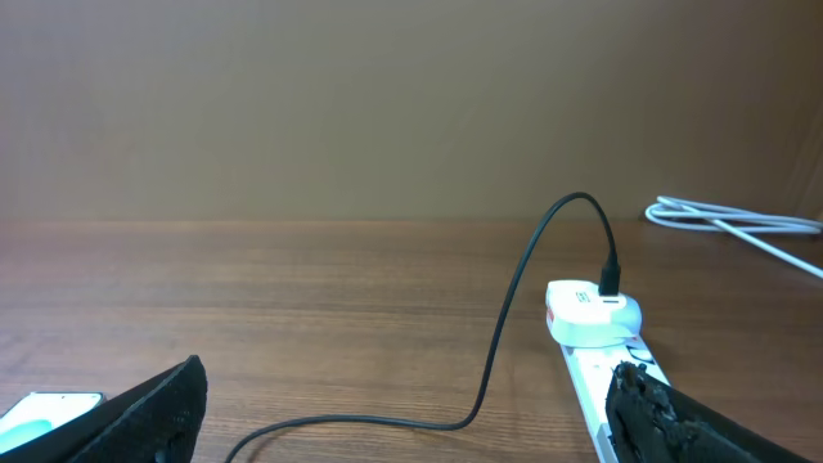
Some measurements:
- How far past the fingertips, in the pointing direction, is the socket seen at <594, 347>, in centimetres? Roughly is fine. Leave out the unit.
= 19
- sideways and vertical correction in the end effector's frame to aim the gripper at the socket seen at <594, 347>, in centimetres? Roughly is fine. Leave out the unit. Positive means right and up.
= (+15, -15)
